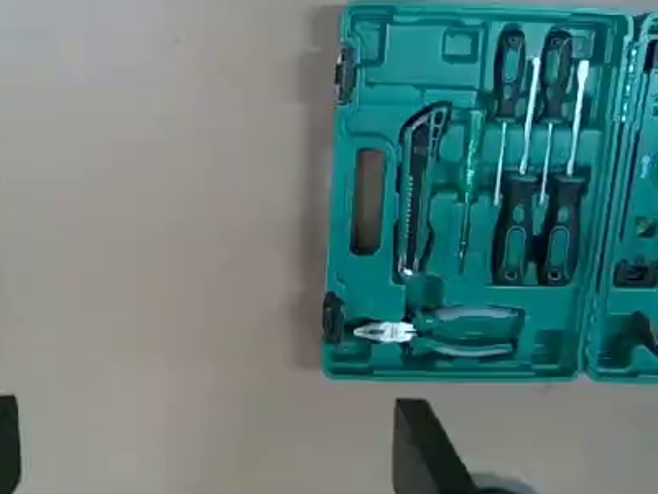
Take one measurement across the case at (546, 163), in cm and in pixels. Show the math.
True size ≈ 35.6 cm
Endpoints: (544, 379), (548, 7)
Size in the image = sqrt((548 - 544)^2 + (379 - 7)^2) = 372 px
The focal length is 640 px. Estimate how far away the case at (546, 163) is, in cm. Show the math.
Depth = focal length * true size / size in the image = 640 * 35.6 / 372 = 61.2 cm
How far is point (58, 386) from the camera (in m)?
0.652
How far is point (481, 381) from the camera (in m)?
0.632
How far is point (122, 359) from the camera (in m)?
0.647
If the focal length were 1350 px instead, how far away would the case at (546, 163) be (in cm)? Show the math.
Depth = focal length * true size / size in the image = 1350 * 35.6 / 372 = 129.2 cm
